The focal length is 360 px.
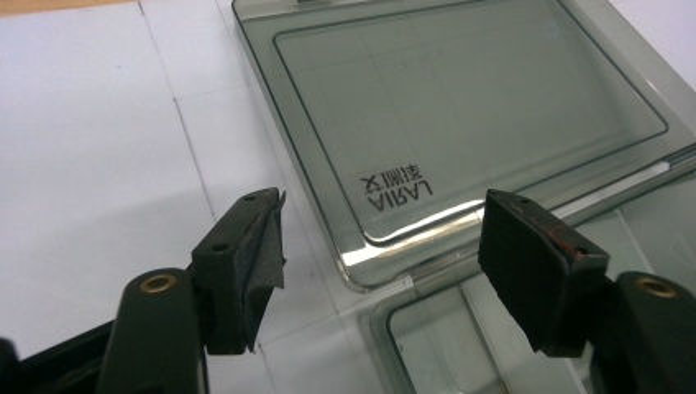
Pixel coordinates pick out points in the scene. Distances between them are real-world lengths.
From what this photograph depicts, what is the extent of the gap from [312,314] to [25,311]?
0.094m

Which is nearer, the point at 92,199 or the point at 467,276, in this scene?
the point at 92,199

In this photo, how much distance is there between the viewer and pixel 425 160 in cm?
16.3

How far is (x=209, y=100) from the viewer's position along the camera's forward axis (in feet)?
0.488

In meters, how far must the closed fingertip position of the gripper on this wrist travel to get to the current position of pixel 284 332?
0.056

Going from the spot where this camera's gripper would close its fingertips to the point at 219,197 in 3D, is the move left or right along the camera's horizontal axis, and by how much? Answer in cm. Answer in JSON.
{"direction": "left", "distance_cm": 6.0}

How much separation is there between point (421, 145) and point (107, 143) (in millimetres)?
129

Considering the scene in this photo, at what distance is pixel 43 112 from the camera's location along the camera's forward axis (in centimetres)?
13.3

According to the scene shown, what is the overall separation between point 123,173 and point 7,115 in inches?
1.80

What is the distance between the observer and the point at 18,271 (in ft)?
0.385

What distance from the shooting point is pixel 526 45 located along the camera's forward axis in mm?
200

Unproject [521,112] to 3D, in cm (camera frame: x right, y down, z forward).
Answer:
(9.0, -4.5, 18.6)

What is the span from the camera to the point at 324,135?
15.5 cm

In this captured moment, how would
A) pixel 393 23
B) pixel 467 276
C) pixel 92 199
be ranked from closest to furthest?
pixel 92 199
pixel 467 276
pixel 393 23

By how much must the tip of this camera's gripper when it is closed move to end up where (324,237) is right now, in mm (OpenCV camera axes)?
(-19, 8, 30)

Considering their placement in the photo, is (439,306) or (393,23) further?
(393,23)

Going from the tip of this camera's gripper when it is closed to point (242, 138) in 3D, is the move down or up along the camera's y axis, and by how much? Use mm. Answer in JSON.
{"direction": "up", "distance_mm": 32}

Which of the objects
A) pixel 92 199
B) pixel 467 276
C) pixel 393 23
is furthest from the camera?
pixel 393 23

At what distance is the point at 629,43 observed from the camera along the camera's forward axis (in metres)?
0.221

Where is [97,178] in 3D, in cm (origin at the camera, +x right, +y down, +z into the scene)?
(-9.3, -0.7, 13.1)

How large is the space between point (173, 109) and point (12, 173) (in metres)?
0.058

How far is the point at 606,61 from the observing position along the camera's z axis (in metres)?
0.212

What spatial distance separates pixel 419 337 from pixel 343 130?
0.092m

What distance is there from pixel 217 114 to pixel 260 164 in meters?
0.028

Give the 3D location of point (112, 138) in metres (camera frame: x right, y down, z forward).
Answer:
(-0.091, -0.023, 0.136)

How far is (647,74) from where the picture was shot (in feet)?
0.711
